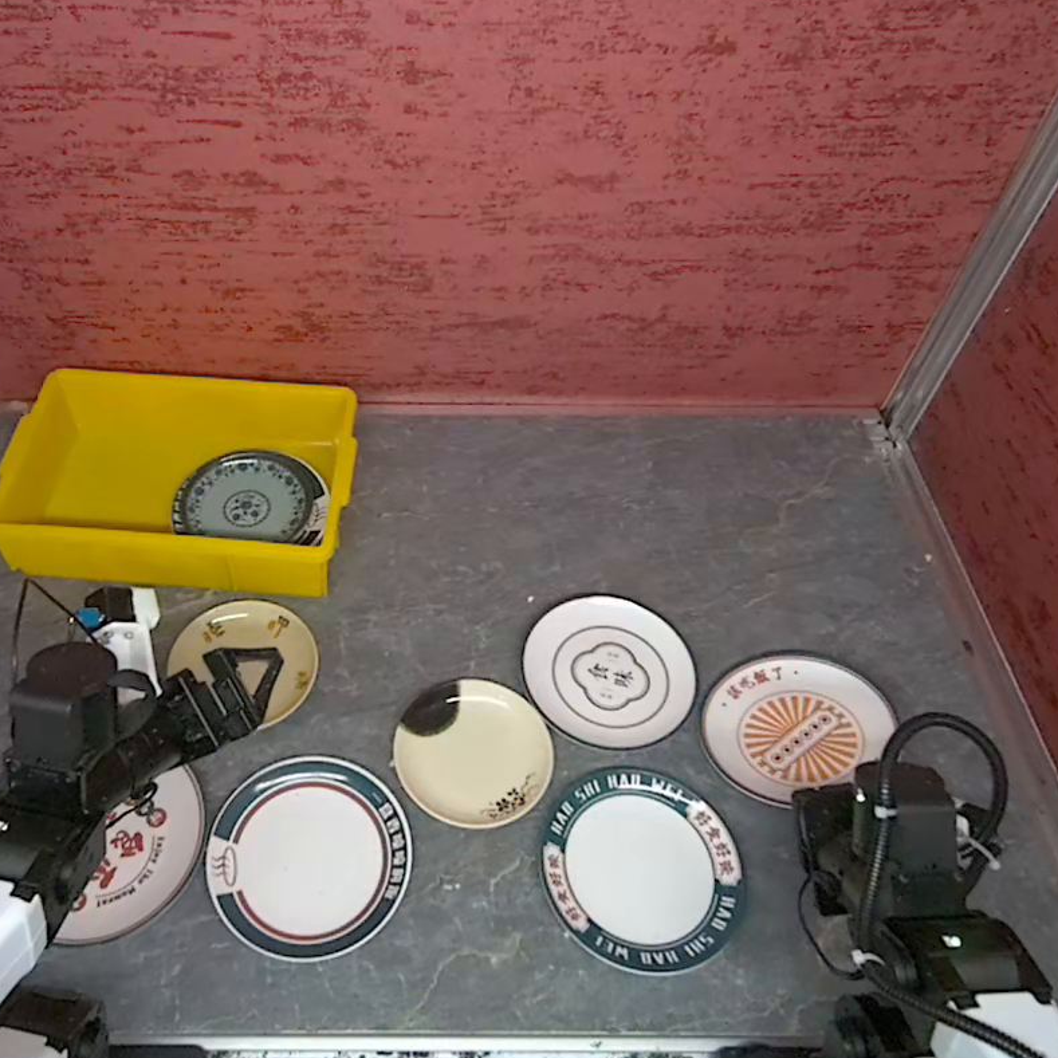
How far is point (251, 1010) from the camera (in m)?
0.797
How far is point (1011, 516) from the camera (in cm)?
107.4
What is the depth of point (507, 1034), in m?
0.793
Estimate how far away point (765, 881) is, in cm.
87.2
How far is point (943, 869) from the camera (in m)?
0.653
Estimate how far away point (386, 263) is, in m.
1.106
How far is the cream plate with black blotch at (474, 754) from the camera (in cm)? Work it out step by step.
Real span ≈ 14.5 cm
Opposite edges: (474, 680), (474, 829)
Apparent span = 829 - 680 = 149 px
Focal length ≈ 970 px
Distance = focal length × real span / apparent span = 970 × 14.5 / 149 = 94.4 cm
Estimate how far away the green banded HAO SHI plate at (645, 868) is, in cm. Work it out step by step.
Real span ≈ 17.9 cm
Opposite edges: (645, 766), (645, 971)
Apparent span = 971 - 766 = 205 px
Distance = focal length × real span / apparent span = 970 × 17.9 / 205 = 84.7 cm
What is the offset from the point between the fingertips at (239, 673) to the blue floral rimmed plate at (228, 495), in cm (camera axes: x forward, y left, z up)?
31.8, 6.4, 15.3
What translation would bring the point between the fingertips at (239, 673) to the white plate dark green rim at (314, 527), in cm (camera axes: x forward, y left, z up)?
28.5, -3.9, 11.6
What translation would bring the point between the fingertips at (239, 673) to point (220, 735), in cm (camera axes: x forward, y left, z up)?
-10.3, -0.3, -2.8
